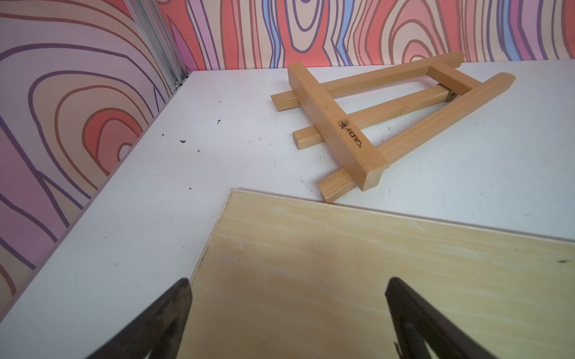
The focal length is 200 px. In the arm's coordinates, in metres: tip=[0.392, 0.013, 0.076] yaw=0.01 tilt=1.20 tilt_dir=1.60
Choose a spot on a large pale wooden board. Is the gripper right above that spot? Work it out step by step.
Large pale wooden board: at (300, 263)
Where the gripper would land: (292, 314)
Error right in the picture ≈ 0.007 m
Error up in the picture ≈ 0.031 m
Picture right, in the arm's axes = (cos(yaw), sin(yaw)) = (cos(0.01), sin(0.01)) = (1.000, 0.010)
Picture up, in the arm's axes = (-sin(yaw), cos(yaw)) = (-0.010, 1.000)
Move = error right * picture right + error up * picture up = 0.007 * (1.000, 0.010) + 0.031 * (-0.010, 1.000) = (0.007, 0.031) m
New position = tip + move = (0.392, 0.013) + (0.007, 0.031) = (0.399, 0.044) m
Length of the move = sqrt(0.007^2 + 0.031^2) = 0.032 m
Lined up (within 0.02 m)? 0.032 >= 0.02, so no
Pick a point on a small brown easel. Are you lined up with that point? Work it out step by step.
Small brown easel: at (364, 161)
Where the gripper would land: (292, 314)
Error right in the picture ≈ 0.063 m
Error up in the picture ≈ 0.092 m
Picture right, in the arm's axes = (cos(yaw), sin(yaw)) = (cos(0.01), sin(0.01)) = (1.000, 0.010)
Picture up, in the arm's axes = (-sin(yaw), cos(yaw)) = (-0.010, 1.000)
Move = error right * picture right + error up * picture up = 0.063 * (1.000, 0.010) + 0.092 * (-0.010, 1.000) = (0.062, 0.093) m
New position = tip + move = (0.392, 0.013) + (0.062, 0.093) = (0.454, 0.106) m
Length of the move = sqrt(0.062^2 + 0.093^2) = 0.112 m
Lined up (within 0.02 m)? 0.112 >= 0.02, so no
